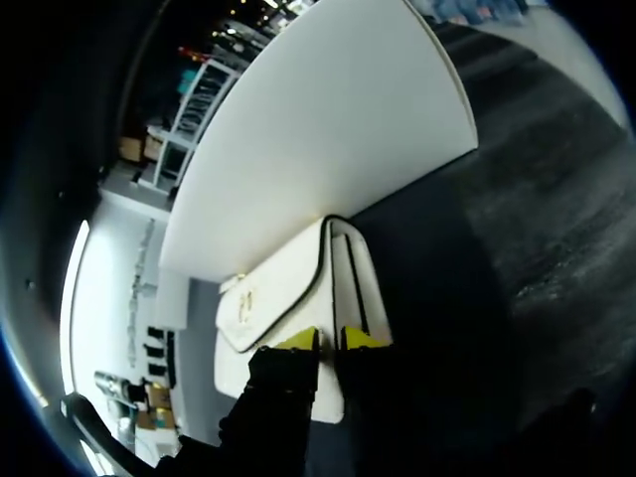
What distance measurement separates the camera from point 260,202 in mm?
161

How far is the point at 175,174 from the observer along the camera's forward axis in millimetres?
2876

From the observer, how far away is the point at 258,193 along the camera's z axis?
0.153 m

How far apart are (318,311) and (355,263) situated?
0.043 meters

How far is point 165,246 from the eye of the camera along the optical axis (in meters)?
0.202

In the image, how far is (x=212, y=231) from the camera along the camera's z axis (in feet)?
0.610

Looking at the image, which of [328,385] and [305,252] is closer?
[328,385]

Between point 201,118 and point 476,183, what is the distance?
8.966 feet

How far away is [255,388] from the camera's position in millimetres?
62

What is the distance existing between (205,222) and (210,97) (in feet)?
7.935

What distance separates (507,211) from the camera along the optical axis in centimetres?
9.7

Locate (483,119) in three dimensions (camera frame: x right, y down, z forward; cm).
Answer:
(12.9, -10.6, 11.6)

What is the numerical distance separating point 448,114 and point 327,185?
0.335 feet

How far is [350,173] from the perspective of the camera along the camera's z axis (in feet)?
0.475

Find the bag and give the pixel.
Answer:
(279, 297)

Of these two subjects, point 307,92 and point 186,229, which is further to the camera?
point 186,229

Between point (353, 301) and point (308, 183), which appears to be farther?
point (308, 183)

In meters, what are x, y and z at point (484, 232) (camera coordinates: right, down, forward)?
(0.099, -0.009, 0.107)
